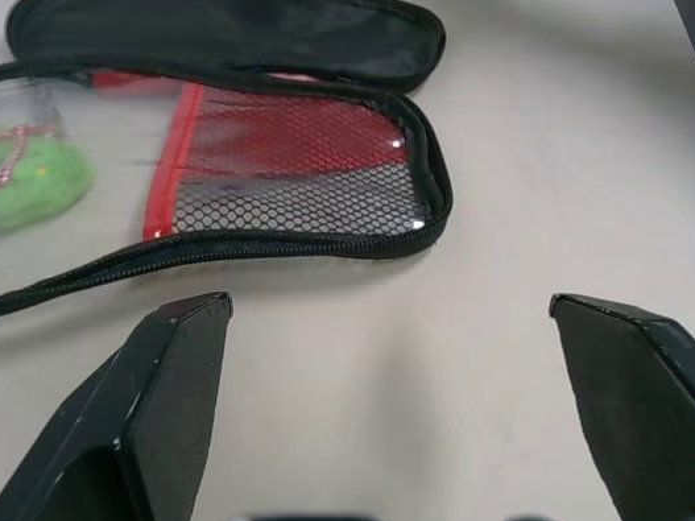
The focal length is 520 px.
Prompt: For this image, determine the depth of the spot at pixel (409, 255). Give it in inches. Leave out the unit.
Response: 7.5

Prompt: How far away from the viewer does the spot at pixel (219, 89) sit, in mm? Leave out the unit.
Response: 258

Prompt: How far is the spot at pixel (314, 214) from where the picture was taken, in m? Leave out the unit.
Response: 0.195

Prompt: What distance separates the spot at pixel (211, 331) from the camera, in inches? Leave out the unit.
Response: 3.6

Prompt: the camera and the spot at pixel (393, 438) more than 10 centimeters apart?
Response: yes

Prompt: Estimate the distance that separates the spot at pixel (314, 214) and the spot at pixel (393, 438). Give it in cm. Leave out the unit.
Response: 8.8

